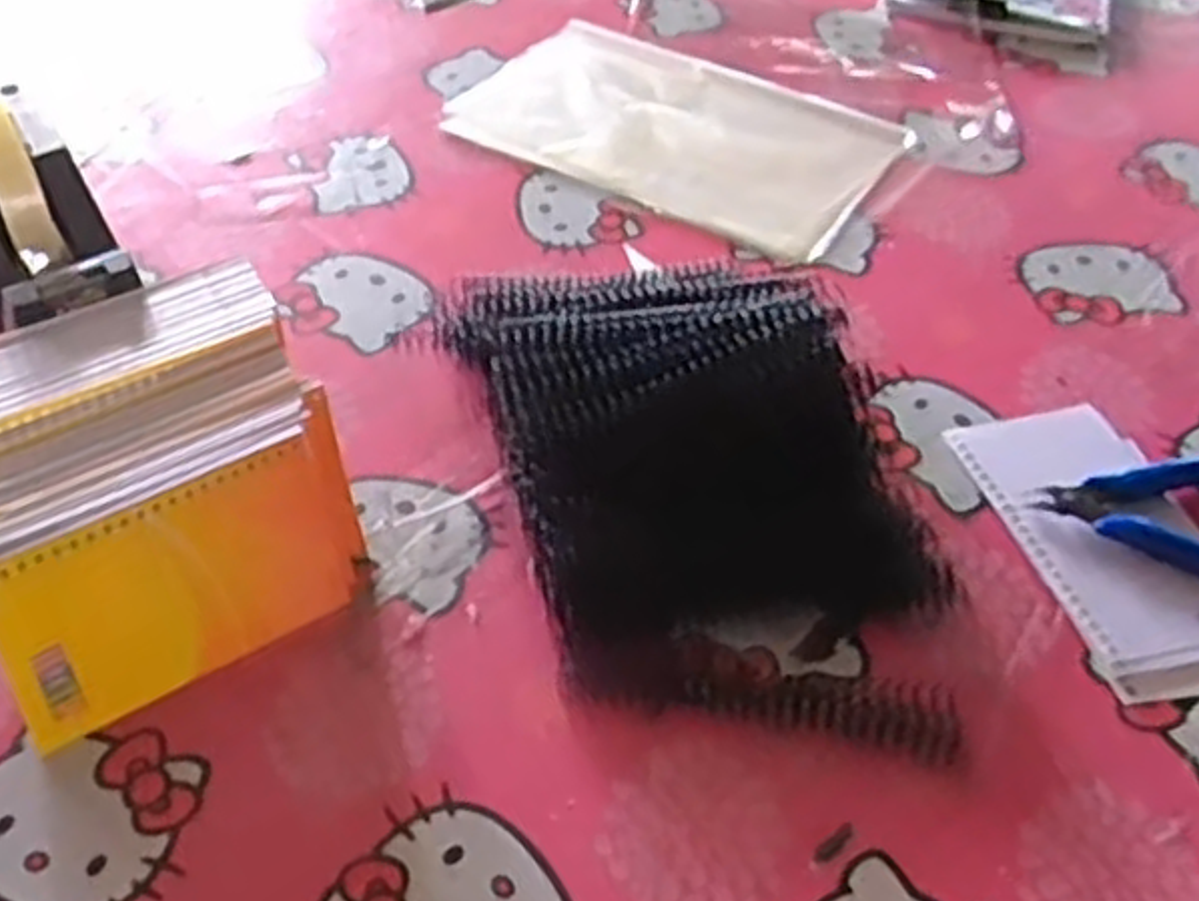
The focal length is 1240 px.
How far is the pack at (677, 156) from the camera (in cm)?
80.0
